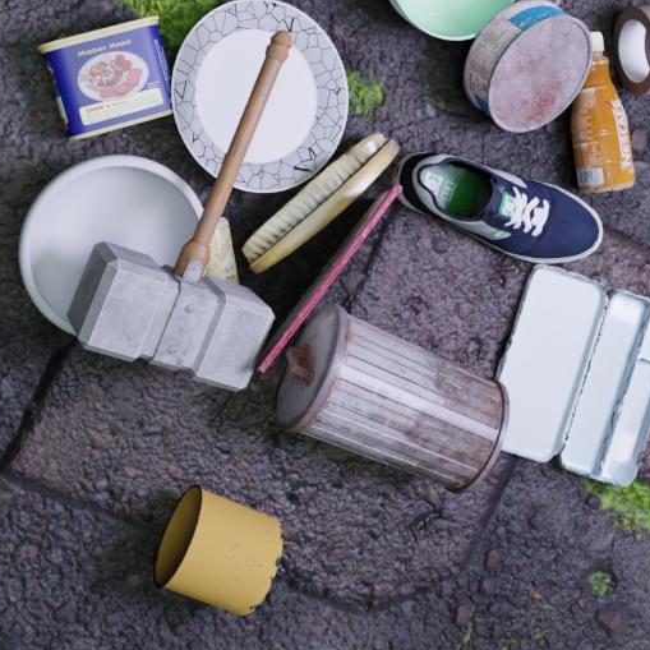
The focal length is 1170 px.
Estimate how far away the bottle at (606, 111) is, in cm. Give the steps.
Edge pixels: (592, 31), (613, 191)
True size across the view ≈ 17.0 cm
Size in the image = √((613 − 592)² + (191 − 31)²) = 161 px
Distance = focal length × true size / size in the image = 1170 × 17.0 / 161 = 123.5 cm
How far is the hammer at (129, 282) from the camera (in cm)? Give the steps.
Edge pixels: (278, 31), (180, 372)
True size across the view ≈ 31.8 cm
Size in the image = √((278 − 180)² + (372 − 31)²) = 355 px
Distance = focal length × true size / size in the image = 1170 × 31.8 / 355 = 104.8 cm
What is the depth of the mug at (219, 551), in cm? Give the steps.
Edge pixels: (164, 530), (275, 574)
True size across the view ≈ 11.5 cm
Size in the image = √((275 − 164)² + (574 − 530)²) = 119 px
Distance = focal length × true size / size in the image = 1170 × 11.5 / 119 = 113.1 cm
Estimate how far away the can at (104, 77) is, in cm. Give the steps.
Edge pixels: (54, 93), (168, 64)
True size across the view ≈ 11.1 cm
Size in the image = √((168 − 54)² + (93 − 64)²) = 118 px
Distance = focal length × true size / size in the image = 1170 × 11.1 / 118 = 110.1 cm
